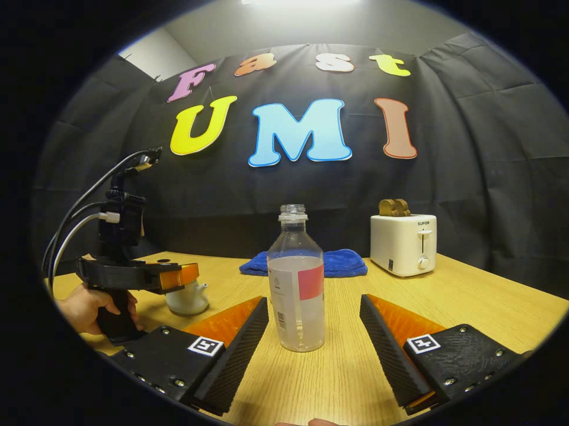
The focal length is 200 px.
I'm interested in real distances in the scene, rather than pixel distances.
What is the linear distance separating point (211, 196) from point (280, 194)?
0.260 meters

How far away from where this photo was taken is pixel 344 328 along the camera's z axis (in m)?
0.213

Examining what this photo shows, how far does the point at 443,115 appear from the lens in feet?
1.527

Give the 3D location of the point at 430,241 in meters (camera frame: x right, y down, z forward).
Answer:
(0.327, 0.073, 0.332)

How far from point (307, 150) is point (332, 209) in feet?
0.762

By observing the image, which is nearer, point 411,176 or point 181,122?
point 411,176

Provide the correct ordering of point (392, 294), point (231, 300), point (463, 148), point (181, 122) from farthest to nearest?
1. point (181, 122)
2. point (463, 148)
3. point (231, 300)
4. point (392, 294)

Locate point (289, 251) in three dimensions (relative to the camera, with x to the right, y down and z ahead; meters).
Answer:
(0.004, 0.040, 0.171)

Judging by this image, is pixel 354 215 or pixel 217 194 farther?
pixel 217 194

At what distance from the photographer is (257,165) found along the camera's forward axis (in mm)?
620

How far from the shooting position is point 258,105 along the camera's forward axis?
0.632 metres

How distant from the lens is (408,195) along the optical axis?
529mm

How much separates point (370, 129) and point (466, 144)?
0.436m

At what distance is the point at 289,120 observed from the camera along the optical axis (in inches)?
23.71

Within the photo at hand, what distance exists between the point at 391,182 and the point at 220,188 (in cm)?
58.4

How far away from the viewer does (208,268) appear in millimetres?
553

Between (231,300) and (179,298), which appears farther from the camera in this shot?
(231,300)

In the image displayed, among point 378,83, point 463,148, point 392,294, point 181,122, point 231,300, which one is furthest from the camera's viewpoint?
point 181,122

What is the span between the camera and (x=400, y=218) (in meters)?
0.379

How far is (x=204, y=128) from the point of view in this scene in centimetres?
66.4

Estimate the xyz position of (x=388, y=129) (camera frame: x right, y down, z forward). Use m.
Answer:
(0.351, -0.341, 0.533)

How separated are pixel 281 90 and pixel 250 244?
26.94 inches

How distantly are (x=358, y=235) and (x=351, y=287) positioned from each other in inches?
10.16
